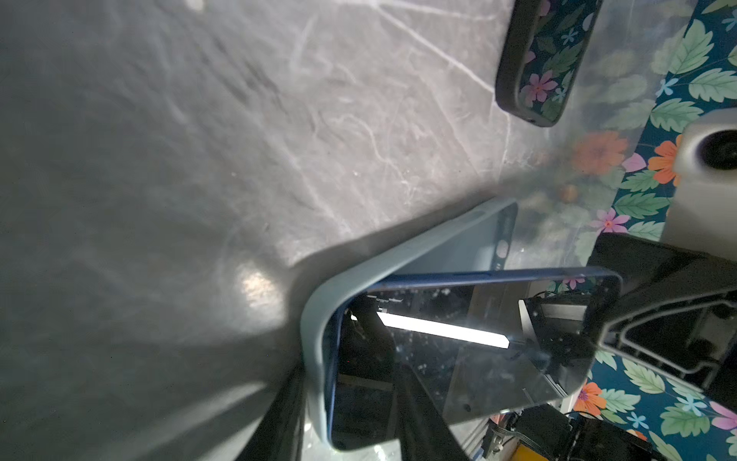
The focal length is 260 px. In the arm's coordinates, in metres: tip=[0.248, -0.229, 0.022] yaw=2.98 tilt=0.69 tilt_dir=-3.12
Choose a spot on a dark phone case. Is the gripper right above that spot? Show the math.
Dark phone case: pixel (546, 42)
Spot straight below the gripper: (351, 382)
Error right in the picture ≈ 0.123 m
Error up in the picture ≈ 0.119 m
Picture right, in the arm's axes = (cos(yaw), sin(yaw)) = (cos(2.98), sin(2.98)) = (-0.987, 0.161)
Picture up, in the arm's axes = (-sin(yaw), cos(yaw)) = (-0.161, -0.987)
Move = error right × picture right + error up × picture up = 0.123 × (-0.987, 0.161) + 0.119 × (-0.161, -0.987) = (-0.141, -0.098) m
New position = tip + move = (0.248, -0.229) + (-0.141, -0.098) = (0.107, -0.327) m
Distance to move = √((-0.141)² + (-0.098)²) = 0.172 m
Lined up (within 0.02 m)? 0.172 ≥ 0.02, so no
